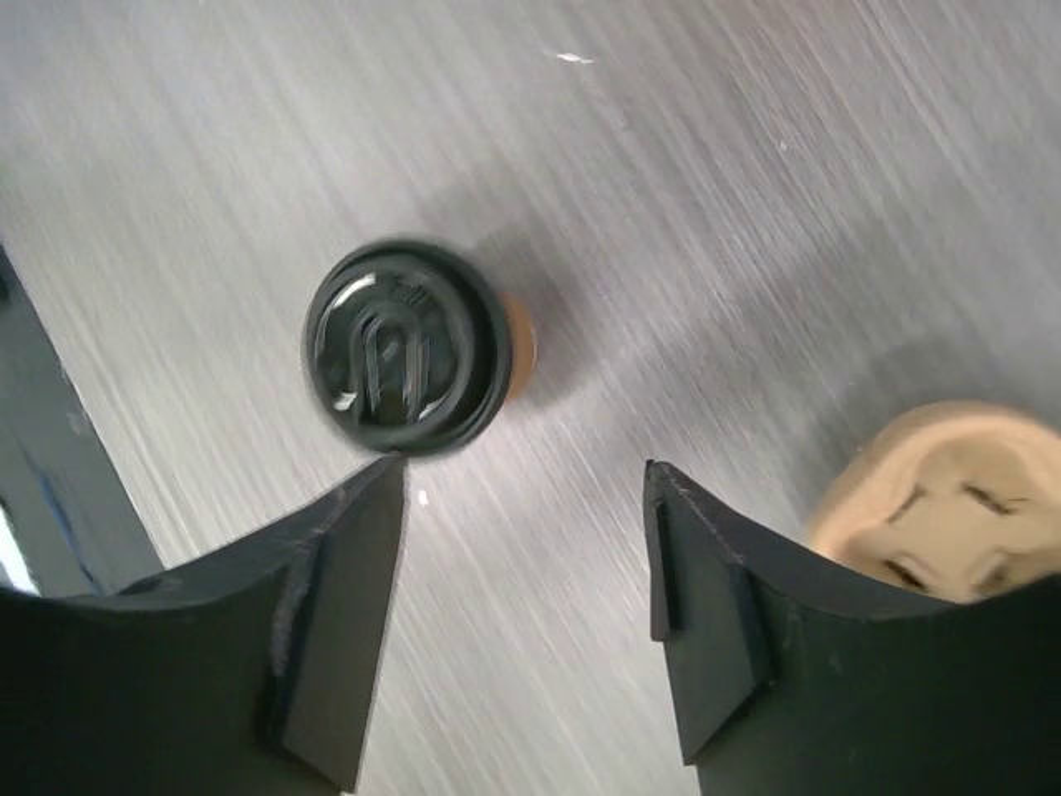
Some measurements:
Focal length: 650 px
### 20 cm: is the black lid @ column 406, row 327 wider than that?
no

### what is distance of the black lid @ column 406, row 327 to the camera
24.1 cm

